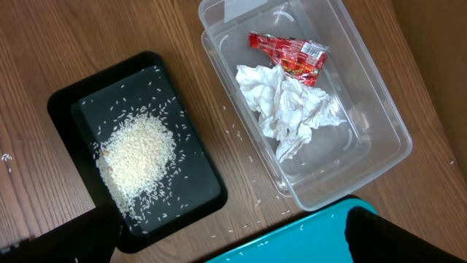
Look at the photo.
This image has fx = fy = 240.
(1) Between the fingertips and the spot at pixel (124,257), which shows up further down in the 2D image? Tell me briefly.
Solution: The spot at pixel (124,257) is further down in the 2D image.
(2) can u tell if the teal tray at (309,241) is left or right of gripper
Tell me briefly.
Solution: Looks like right.
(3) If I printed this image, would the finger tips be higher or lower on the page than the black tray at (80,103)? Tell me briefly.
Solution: In the image, the finger tips appear lower than the black tray at (80,103).
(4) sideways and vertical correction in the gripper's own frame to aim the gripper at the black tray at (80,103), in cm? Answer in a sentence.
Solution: Move the gripper 25.4 cm to the left and 5.6 cm down.
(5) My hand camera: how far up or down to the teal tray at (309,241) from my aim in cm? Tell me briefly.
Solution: The teal tray at (309,241) is 28.3 cm down.
